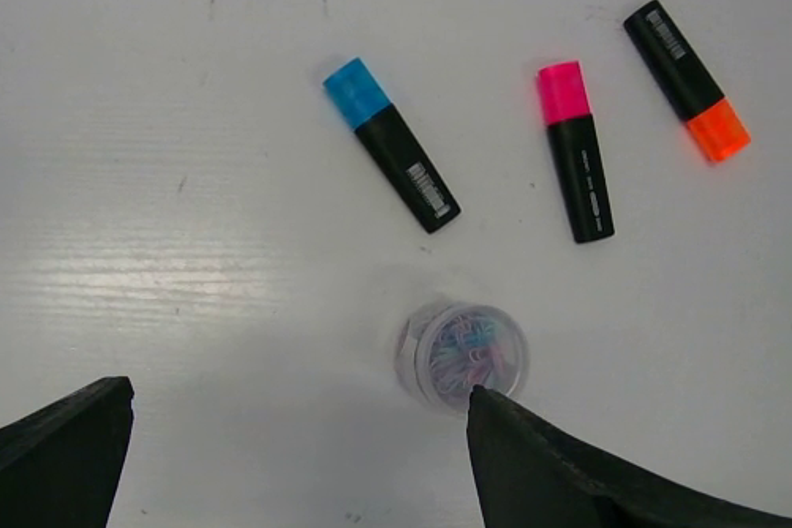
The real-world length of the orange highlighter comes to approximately 4.1 in.
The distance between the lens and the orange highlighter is 14.6 in.
